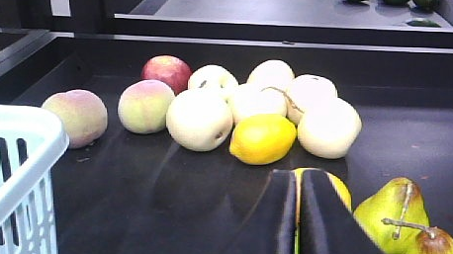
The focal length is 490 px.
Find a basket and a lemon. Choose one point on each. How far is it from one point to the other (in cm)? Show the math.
Basket: pixel (24, 138), depth ≈ 41.3 cm
Lemon: pixel (263, 138), depth ≈ 60.5 cm
Difference across the image ≈ 18.9 cm
Depth difference = 60.5 - 41.3 = 19.2 cm
Straight-line distance = sqrt(difference across the image^2 + depth difference^2) = sqrt(18.9^2 + 19.2^2) = 26.9 cm
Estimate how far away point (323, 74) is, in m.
0.87
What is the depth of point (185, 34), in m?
0.94
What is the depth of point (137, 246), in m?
0.49
